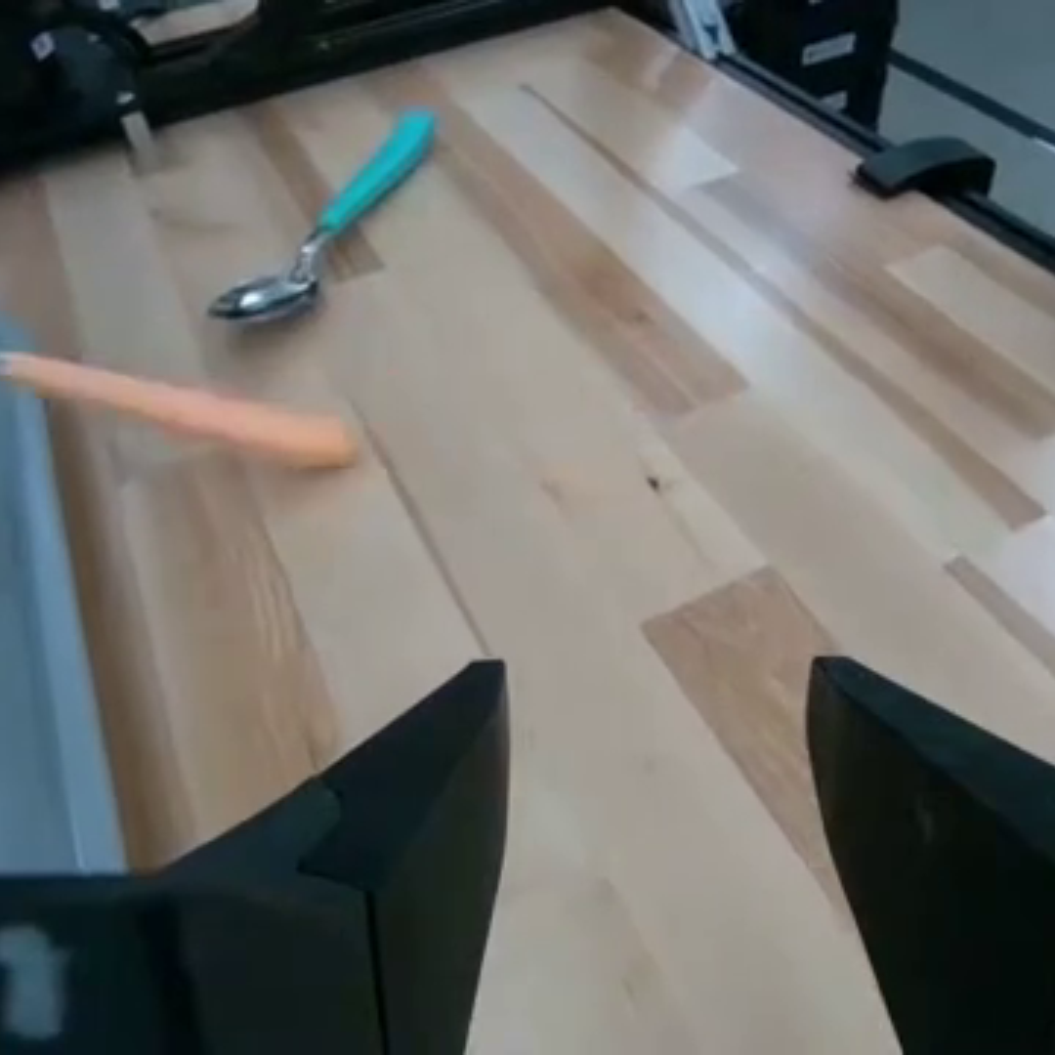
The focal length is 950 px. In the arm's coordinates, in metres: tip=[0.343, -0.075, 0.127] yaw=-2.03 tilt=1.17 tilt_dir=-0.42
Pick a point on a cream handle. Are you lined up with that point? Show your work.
Cream handle: at (312, 441)
Spot straight below the gripper: below the image
Error right in the image: about -0.115 m
Error up in the image: about 0.199 m
Image right, in the arm's axes = (cos(yaw), sin(yaw)) = (cos(-2.03), sin(-2.03)) = (-0.443, -0.896)
Image up, in the arm's axes = (-sin(yaw), cos(yaw)) = (0.896, -0.443)
Move = error right * image right + error up * image up = -0.115 * (-0.443, -0.896) + 0.199 * (0.896, -0.443) = (0.229, 0.015) m
Goal = tip + move = (0.343, -0.075) + (0.229, 0.015) = (0.572, -0.060) m
Distance to move = sqrt(0.229^2 + 0.015^2) = 0.229 m
Lined up (within 0.02 m)? 0.229 >= 0.02, so no
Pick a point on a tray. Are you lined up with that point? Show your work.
Tray: at (10, 810)
Spot straight below the gripper: below the image
Error right in the image: about -0.176 m
Error up in the image: about 0.067 m
Image right, in the arm's axes = (cos(yaw), sin(yaw)) = (cos(-2.03), sin(-2.03)) = (-0.443, -0.896)
Image up, in the arm's axes = (-sin(yaw), cos(yaw)) = (0.896, -0.443)
Move = error right * image right + error up * image up = -0.176 * (-0.443, -0.896) + 0.067 * (0.896, -0.443) = (0.138, 0.128) m
Goal = tip + move = (0.343, -0.075) + (0.138, 0.128) = (0.481, 0.053) m
Distance to move = sqrt(0.138^2 + 0.128^2) = 0.188 m
Lined up (within 0.02 m)? 0.188 >= 0.02, so no
